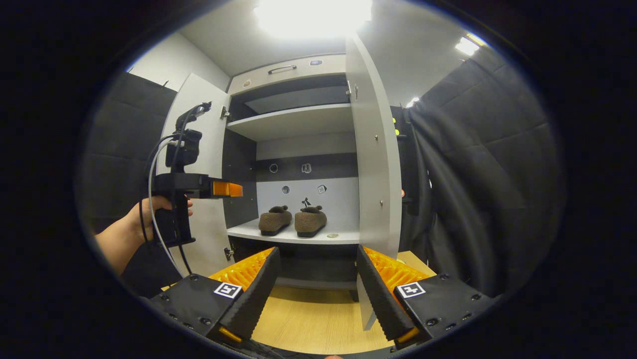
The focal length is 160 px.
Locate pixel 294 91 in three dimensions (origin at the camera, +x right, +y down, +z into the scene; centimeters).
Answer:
(-9.6, -40.4, 51.9)

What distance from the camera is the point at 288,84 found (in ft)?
1.525

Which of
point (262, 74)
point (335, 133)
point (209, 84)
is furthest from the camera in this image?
point (335, 133)

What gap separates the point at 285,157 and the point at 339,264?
1.859 feet

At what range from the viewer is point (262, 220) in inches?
18.70

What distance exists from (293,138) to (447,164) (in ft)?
3.036

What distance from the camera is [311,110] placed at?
443 millimetres

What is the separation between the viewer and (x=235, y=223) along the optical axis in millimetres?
544

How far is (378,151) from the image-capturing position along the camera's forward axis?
0.207m

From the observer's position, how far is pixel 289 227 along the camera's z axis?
56.6 cm

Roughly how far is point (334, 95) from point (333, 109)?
19.0 centimetres

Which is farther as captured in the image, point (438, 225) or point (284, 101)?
point (438, 225)

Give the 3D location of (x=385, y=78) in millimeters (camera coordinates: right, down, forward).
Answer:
(678, -1212, 1187)

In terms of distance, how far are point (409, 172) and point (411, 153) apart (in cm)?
17.4

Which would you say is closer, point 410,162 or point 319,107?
point 319,107

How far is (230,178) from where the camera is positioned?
0.525 meters

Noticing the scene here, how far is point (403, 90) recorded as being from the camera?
115.3 centimetres

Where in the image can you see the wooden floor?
(311, 319)
